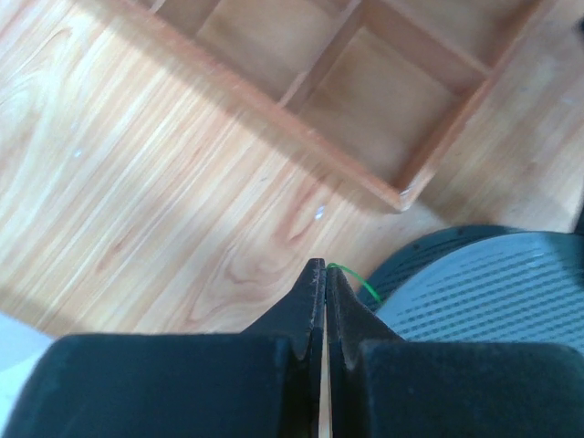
Question: What's the distance from my viewpoint to the point at (194, 228)?
(a) 0.27 metres
(b) 0.40 metres
Answer: (a) 0.27 metres

Question: Please report the distance between the lens and the point at (270, 126).
(a) 0.26 metres
(b) 0.40 metres
(c) 0.61 metres
Answer: (a) 0.26 metres

Question: How far does the camera sit from the point at (35, 89)?
(a) 0.27 metres
(b) 0.13 metres
Answer: (a) 0.27 metres

Question: Give me the depth of the point at (195, 221).
(a) 0.27 metres
(b) 0.16 metres
Answer: (a) 0.27 metres

Question: how far is it the point at (194, 228) to the point at (259, 65)
(a) 0.16 metres
(b) 0.11 metres
Answer: (b) 0.11 metres

Question: I'd like the distance from the camera to the point at (259, 65).
(a) 0.26 metres
(b) 0.41 metres
(c) 0.65 metres
(d) 0.16 metres
Answer: (a) 0.26 metres

